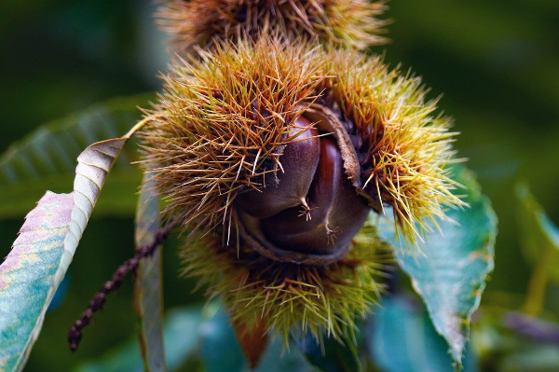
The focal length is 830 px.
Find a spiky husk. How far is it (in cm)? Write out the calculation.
Position in the image: (259, 115)
Endpoints: (150, 123), (452, 140)
Span in pixels = √((452 − 150)² + (140 − 123)²) = 302 px
Physical span ≈ 7.2 cm
Depth = focal length × physical span / span in pixels = 830 × 7.2 / 302 = 19.8 cm
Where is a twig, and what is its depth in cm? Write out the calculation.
Position in the image: (115, 284)
Endpoints: (68, 342), (175, 219)
Span in pixels = √((175 − 68)² + (342 − 219)²) = 163 px
Physical span ≈ 4.1 cm
Depth = focal length × physical span / span in pixels = 830 × 4.1 / 163 = 20.9 cm
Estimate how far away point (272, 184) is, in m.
0.19
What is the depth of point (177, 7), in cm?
23.4
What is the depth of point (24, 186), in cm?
25.5
